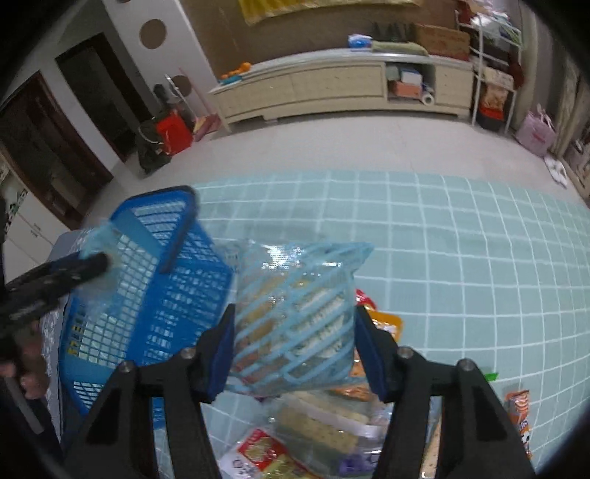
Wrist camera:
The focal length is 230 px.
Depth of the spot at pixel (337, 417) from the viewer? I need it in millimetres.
The camera is 146 mm from the spot at pixel (337, 417).
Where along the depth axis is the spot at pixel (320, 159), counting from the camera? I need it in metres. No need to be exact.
Around 1.03 m.
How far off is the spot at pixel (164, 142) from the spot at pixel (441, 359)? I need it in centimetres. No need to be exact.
They're about 195 cm apart.
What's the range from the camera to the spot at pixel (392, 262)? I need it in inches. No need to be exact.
Close to 9 in.
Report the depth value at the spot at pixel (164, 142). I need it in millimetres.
It's 1405 mm away.
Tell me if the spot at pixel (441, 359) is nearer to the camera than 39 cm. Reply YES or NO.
YES
